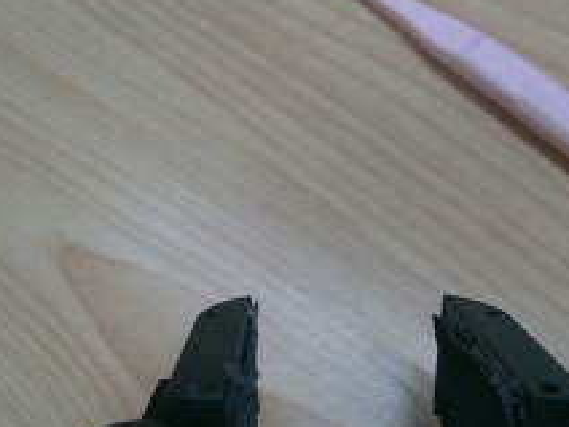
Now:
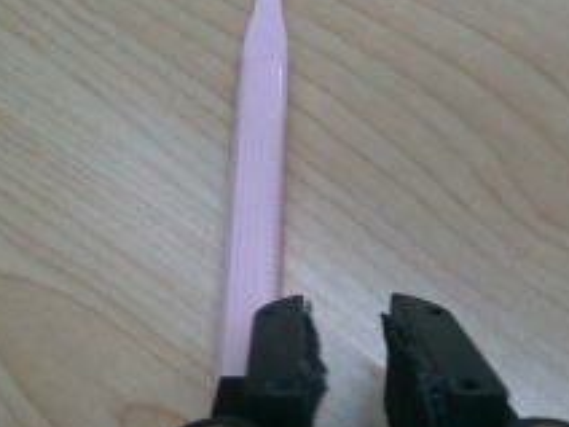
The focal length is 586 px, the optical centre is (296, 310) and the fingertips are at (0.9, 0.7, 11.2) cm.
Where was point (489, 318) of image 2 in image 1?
out of view
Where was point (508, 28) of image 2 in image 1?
out of view
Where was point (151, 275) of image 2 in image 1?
[266, 265]
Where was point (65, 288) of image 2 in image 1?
[176, 276]
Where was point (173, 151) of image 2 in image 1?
[281, 146]
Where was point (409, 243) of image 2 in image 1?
[528, 240]
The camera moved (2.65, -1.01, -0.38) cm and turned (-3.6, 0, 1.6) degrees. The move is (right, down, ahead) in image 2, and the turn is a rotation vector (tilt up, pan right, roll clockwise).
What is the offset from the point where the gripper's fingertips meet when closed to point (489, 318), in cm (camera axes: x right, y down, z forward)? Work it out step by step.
In image 1: out of view, so can't triangulate
Depth by eye ~ 12.9 cm
Right of the camera = (x - centre x) * depth / focal length = (489 - 296) * 12.9 / 586 = 4.2 cm
Down from the camera = (y - centre y) * depth / focal length = (318 - 310) * 12.9 / 586 = 0.2 cm
From the fingertips = (right, down, depth) - fingertips = (4.2, 0.2, 12.9) - (0.9, 0.7, 11.2) = (3.3, -0.5, 1.7) cm
Between the fingers? no
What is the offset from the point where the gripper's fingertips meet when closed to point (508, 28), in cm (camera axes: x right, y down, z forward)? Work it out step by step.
In image 1: out of view, so can't triangulate
Depth by eye ~ 15.7 cm
Right of the camera = (x - centre x) * depth / focal length = (508 - 296) * 15.7 / 586 = 5.7 cm
Down from the camera = (y - centre y) * depth / focal length = (28 - 310) * 15.7 / 586 = -7.6 cm
From the fingertips = (right, down, depth) - fingertips = (5.7, -7.6, 15.7) - (0.9, 0.7, 11.2) = (4.8, -8.3, 4.5) cm
Between the fingers? no
